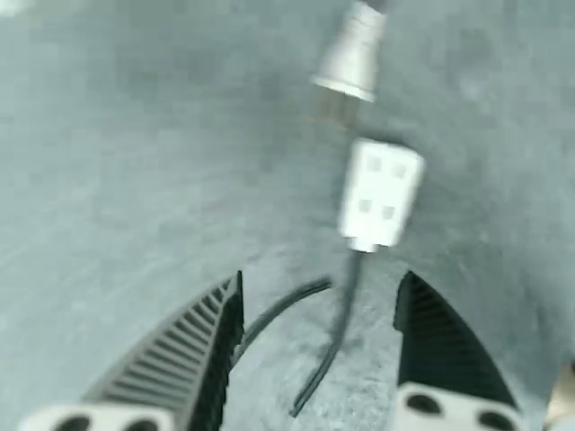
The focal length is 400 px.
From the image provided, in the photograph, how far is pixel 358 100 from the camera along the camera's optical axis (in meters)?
0.213

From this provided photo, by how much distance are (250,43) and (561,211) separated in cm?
18.4

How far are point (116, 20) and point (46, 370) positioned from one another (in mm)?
256

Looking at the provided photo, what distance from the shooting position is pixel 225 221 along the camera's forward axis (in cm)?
24.6

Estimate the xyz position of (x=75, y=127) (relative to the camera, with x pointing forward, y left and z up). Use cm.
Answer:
(24.7, 12.7, 5.4)

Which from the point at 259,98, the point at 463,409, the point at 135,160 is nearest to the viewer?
the point at 463,409

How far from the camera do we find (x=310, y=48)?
21.0 centimetres

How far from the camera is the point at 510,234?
0.218 metres

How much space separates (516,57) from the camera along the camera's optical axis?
7.64 inches

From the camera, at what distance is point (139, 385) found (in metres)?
0.080

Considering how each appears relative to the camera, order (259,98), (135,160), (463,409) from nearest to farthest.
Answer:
(463,409)
(259,98)
(135,160)

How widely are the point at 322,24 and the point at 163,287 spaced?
18.6cm

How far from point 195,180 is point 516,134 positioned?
0.575 feet

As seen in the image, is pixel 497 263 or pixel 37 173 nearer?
pixel 497 263

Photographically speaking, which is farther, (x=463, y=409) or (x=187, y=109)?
(x=187, y=109)

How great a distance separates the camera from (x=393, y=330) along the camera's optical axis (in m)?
0.245

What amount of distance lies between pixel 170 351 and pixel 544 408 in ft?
0.808

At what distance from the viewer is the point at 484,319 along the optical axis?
0.232 m

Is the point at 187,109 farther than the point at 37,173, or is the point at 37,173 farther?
the point at 37,173

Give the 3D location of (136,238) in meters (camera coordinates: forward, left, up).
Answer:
(0.262, 0.097, -0.014)

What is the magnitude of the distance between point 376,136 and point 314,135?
0.111 ft

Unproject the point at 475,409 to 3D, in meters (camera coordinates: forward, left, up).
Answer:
(0.070, -0.033, -0.033)

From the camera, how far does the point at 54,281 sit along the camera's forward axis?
28.4 cm
